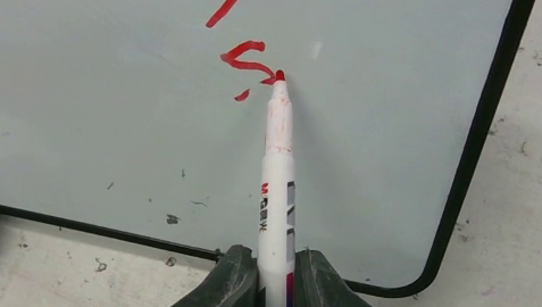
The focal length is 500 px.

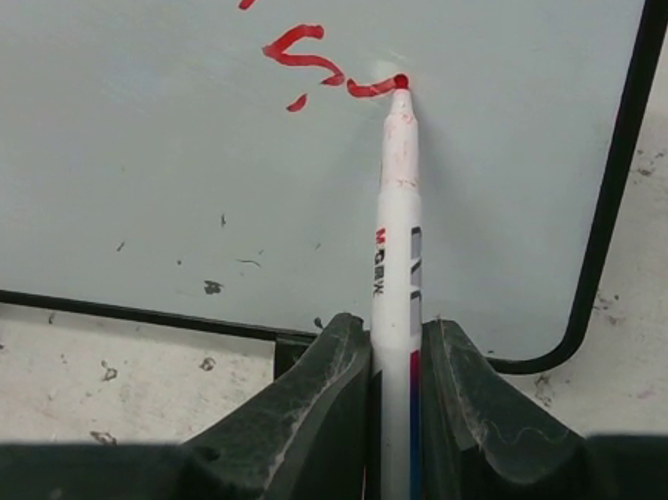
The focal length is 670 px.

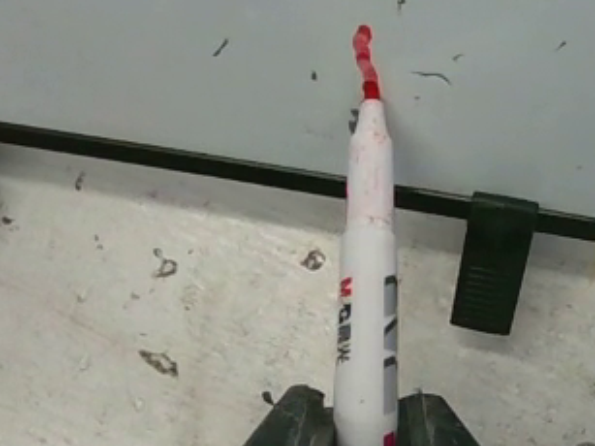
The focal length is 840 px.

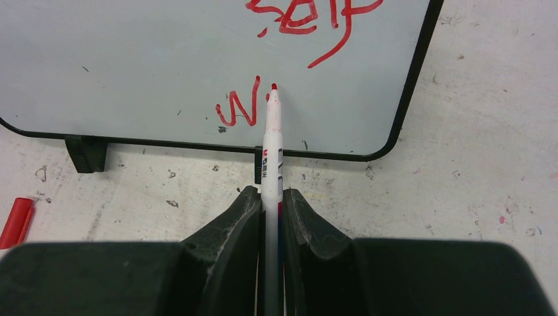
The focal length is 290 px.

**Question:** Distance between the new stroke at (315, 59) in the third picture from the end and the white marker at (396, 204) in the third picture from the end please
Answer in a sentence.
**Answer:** I get 1.7in.

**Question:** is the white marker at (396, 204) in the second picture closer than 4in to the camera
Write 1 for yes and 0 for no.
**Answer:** 0

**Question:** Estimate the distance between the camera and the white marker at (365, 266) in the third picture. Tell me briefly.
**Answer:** 5.4in or so.

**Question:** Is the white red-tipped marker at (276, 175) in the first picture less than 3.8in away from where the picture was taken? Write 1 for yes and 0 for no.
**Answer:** 0

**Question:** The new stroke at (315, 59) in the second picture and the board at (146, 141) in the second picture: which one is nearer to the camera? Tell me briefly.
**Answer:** The new stroke.

